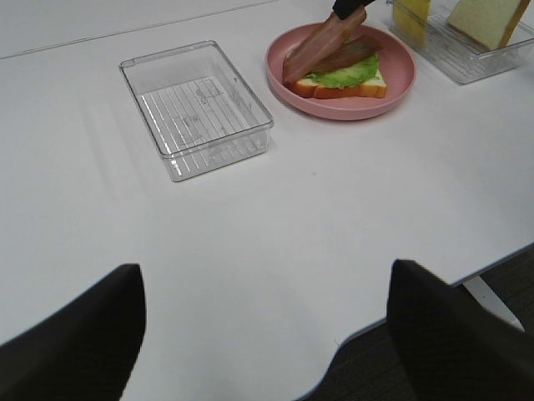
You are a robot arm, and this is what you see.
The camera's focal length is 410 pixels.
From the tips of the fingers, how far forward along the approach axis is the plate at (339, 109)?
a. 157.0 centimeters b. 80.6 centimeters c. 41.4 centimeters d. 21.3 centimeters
c
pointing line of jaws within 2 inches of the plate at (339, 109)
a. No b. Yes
a
